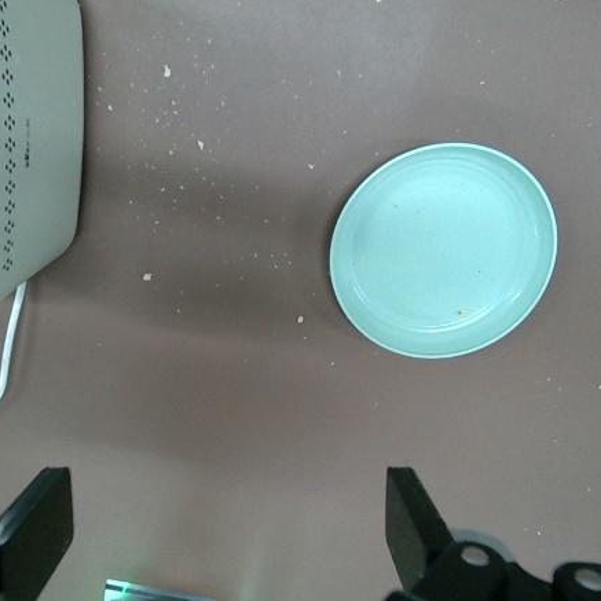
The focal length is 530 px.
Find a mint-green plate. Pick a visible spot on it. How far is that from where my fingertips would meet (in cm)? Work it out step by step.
Where the fingertips would meet: at (231, 478), depth ≈ 16.4 cm
Mint-green plate: at (444, 242), depth ≈ 48.3 cm
Forward = object depth − fingertip depth = 48.3 − 16.4 = 31.9 cm
Right of the fingertips ≈ 17.4 cm
Down from the fingertips ≈ -9.3 cm
Distance = √(forward² + right² + down²) = √(31.9² + 17.4² + (-9.3)²) = 37.5 cm
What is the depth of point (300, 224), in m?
0.486
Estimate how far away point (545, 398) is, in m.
0.539
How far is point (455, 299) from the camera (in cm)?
50.1
